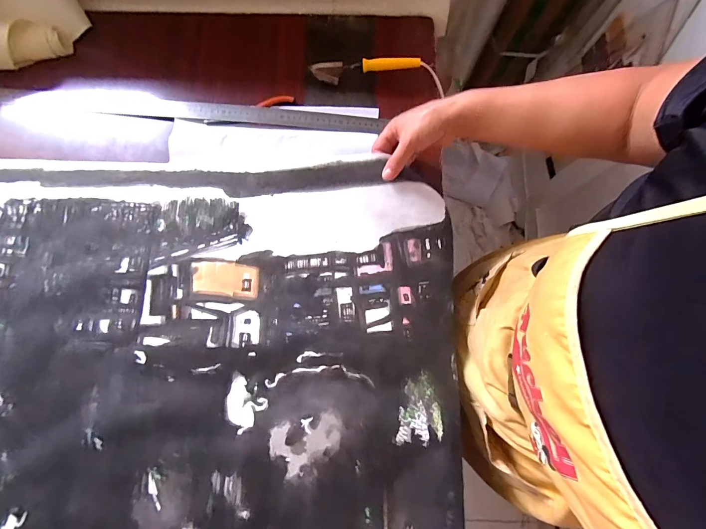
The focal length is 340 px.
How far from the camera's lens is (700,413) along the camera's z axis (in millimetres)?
169

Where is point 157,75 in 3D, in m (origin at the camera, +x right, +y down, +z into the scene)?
(-0.391, -0.378, 0.673)

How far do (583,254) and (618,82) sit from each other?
22.7 centimetres

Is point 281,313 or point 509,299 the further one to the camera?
point 281,313

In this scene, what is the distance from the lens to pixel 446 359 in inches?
18.67

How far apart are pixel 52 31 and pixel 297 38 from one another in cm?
41.5

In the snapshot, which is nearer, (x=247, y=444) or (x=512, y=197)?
(x=247, y=444)

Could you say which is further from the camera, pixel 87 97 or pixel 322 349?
pixel 87 97

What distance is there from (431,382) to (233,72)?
2.308 feet

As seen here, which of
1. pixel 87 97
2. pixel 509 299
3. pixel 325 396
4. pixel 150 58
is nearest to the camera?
pixel 509 299

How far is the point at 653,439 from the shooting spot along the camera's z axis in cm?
18.7

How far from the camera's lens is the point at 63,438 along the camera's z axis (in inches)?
18.11

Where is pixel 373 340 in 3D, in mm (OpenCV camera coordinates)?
(30, 111, 486)

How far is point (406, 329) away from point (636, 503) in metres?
0.312

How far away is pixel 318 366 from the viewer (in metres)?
0.482

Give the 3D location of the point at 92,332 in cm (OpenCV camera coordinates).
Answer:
(-38.1, 10.0, 49.4)

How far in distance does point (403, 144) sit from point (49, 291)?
56.5 centimetres

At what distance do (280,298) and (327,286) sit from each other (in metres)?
0.072

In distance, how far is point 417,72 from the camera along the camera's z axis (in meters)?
0.562

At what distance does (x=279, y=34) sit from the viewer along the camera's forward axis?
2.149 ft

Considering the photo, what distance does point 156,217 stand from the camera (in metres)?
0.535

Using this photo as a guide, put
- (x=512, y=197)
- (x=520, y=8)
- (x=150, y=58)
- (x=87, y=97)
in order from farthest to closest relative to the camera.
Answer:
(x=512, y=197) → (x=520, y=8) → (x=150, y=58) → (x=87, y=97)

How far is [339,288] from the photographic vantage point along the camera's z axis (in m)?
0.508
